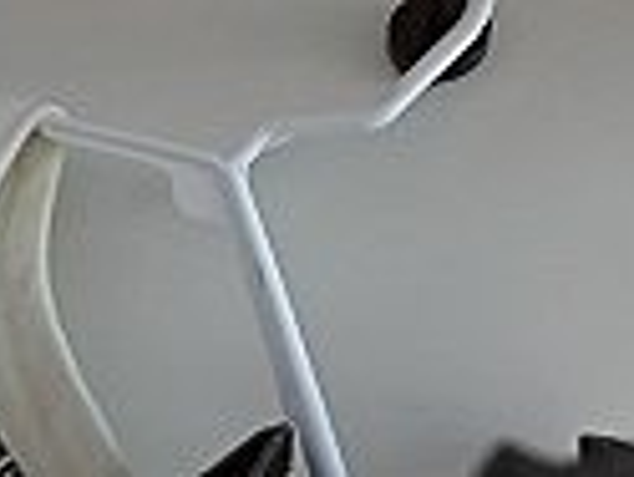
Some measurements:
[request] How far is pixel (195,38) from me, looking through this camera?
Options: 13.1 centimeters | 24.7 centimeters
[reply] 24.7 centimeters
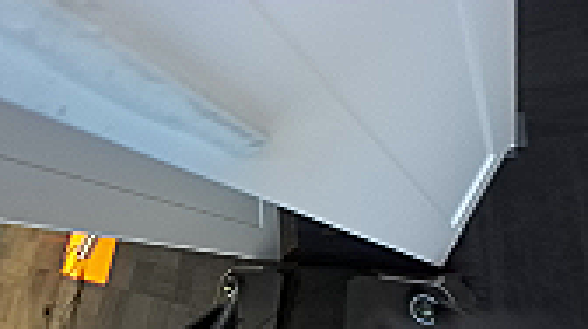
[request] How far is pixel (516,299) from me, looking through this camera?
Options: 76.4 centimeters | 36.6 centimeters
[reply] 76.4 centimeters
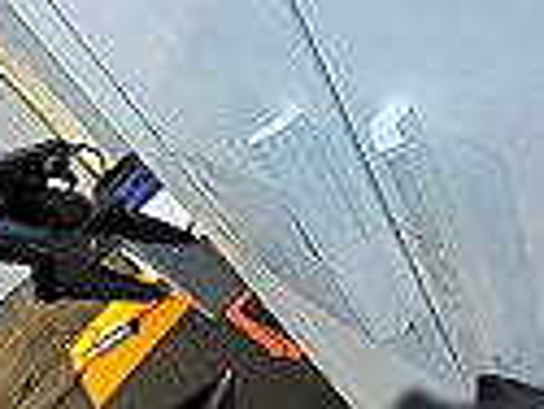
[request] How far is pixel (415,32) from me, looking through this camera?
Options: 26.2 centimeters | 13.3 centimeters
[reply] 13.3 centimeters
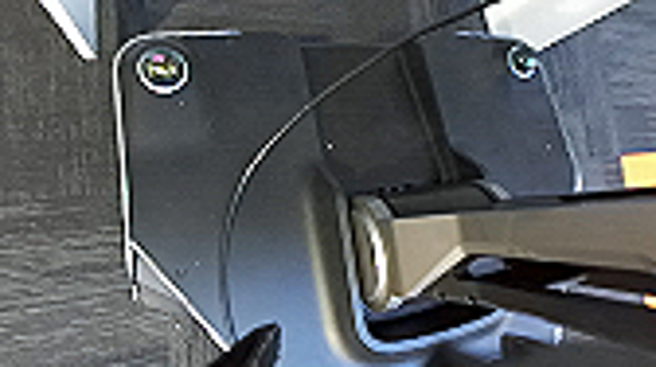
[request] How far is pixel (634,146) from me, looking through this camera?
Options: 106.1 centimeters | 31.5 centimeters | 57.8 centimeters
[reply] 106.1 centimeters
